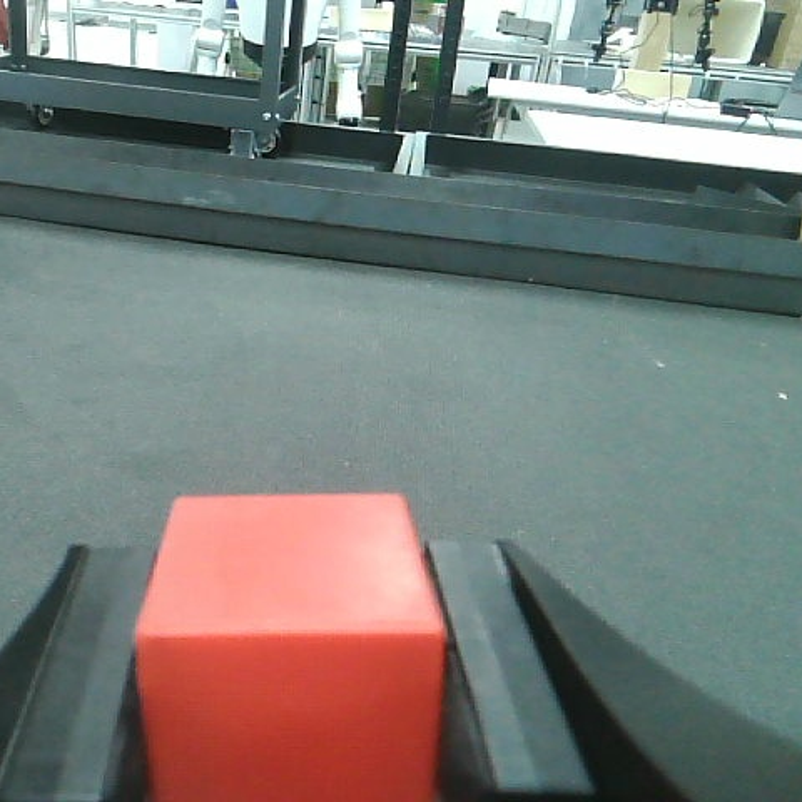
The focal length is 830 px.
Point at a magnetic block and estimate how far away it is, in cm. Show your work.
Position in the image: (289, 630)
Edges: (137, 648), (443, 648)
Span in the image = 443 - 137 = 306 px
Actual span ≈ 3.4 cm
Depth = focal length × actual span / span in the image = 830 × 3.4 / 306 = 9.2 cm
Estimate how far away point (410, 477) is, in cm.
54.6
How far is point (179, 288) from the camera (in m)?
0.814
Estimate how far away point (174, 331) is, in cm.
72.2
